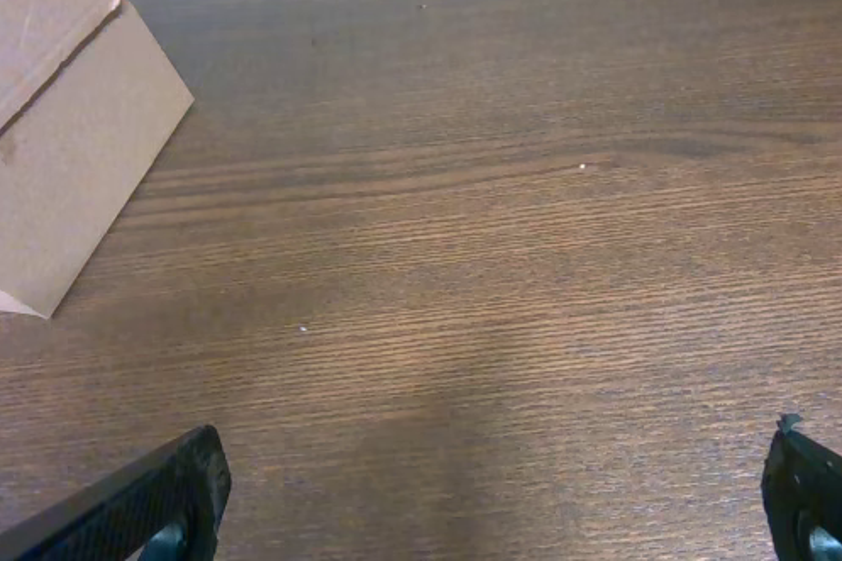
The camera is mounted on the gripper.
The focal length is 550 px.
In image space, the end effector points at the box at (78, 100) after moving up.
The left-right offset of the box at (78, 100) with respect to the end effector is seven inches to the left.
Along the gripper's pointing direction, the box at (78, 100) lies ahead of the fingertips by six inches.
